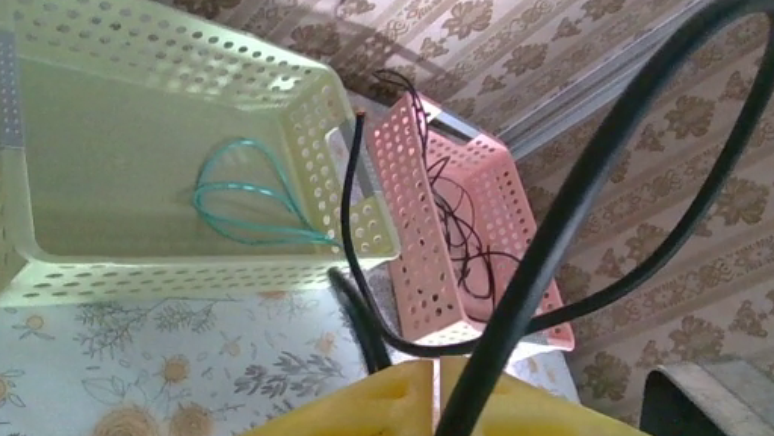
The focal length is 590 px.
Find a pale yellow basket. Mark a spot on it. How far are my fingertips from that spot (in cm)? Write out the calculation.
Where the fingertips would meet: pixel (438, 387), depth ≈ 9.4 cm
Pale yellow basket: pixel (111, 91), depth ≈ 46.5 cm
Ahead = object depth - fingertip depth = 46.5 - 9.4 = 37.1 cm
Right of the fingertips ≈ -25.3 cm
Down from the fingertips ≈ -9.8 cm
Straight-line distance = sqrt(ahead^2 + right^2 + down^2) = sqrt(37.1^2 + (-25.3)^2 + (-9.8)^2) = 46.0 cm
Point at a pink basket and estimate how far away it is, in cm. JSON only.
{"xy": [440, 314], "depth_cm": 55.4}
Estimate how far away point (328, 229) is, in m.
0.55
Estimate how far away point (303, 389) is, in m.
0.46
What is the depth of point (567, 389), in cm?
77.2
